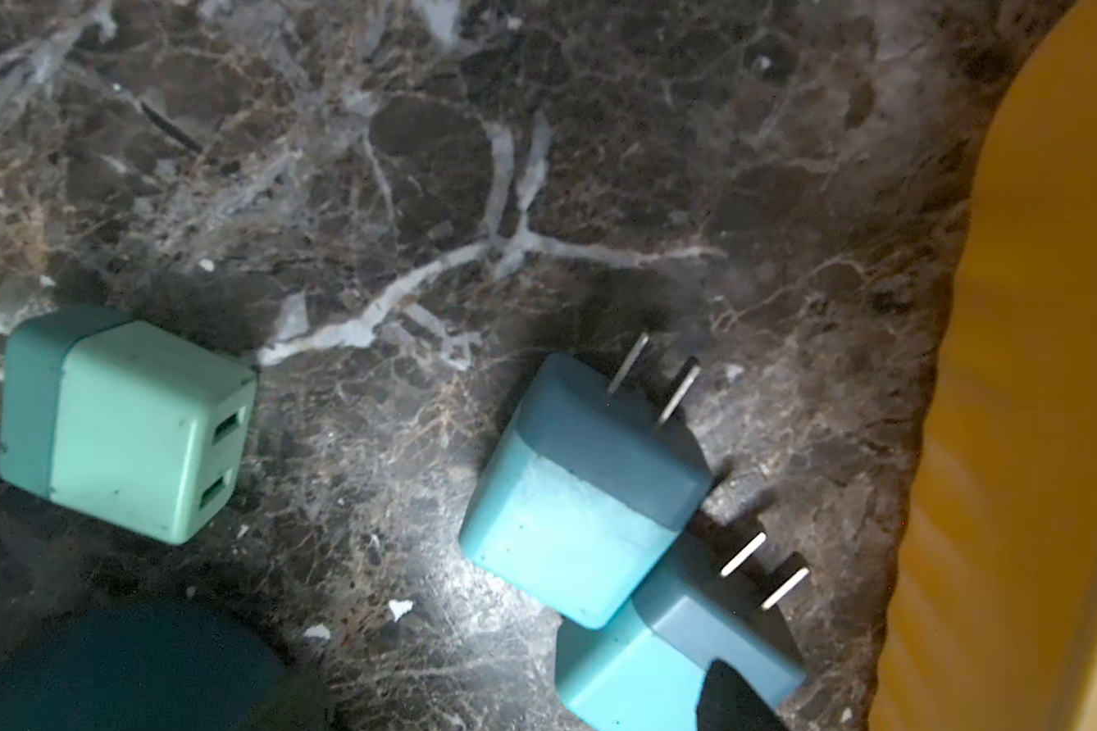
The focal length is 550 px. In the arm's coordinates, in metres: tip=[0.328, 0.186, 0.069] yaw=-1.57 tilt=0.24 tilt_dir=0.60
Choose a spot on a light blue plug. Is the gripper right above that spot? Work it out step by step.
Light blue plug: pixel (592, 488)
Spot straight below the gripper: (527, 563)
Error right in the picture ≈ 0.014 m
Error up in the picture ≈ 0.019 m
Picture right, in the arm's axes = (cos(yaw), sin(yaw)) = (cos(-1.57), sin(-1.57)) = (0.001, -1.000)
Picture up, in the arm's axes = (-sin(yaw), cos(yaw)) = (1.000, 0.001)
Move = error right · picture right + error up · picture up = 0.014 · (0.001, -1.000) + 0.019 · (1.000, 0.001) = (0.019, -0.014) m
New position = tip + move = (0.328, 0.186) + (0.019, -0.014) = (0.347, 0.172) m
Distance to move = √(0.019² + (-0.014)²) = 0.024 m
Lined up (within 0.02 m)? 0.024 ≥ 0.02, so no
